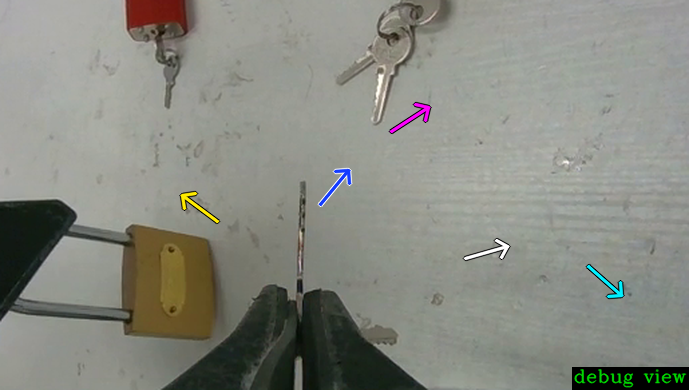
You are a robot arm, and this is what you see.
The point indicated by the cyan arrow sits 20.5cm from the camera.
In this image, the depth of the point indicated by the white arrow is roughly 23.0cm.
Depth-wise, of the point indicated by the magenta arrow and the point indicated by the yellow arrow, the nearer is the point indicated by the magenta arrow.
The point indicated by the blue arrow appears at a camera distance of 27.6cm.
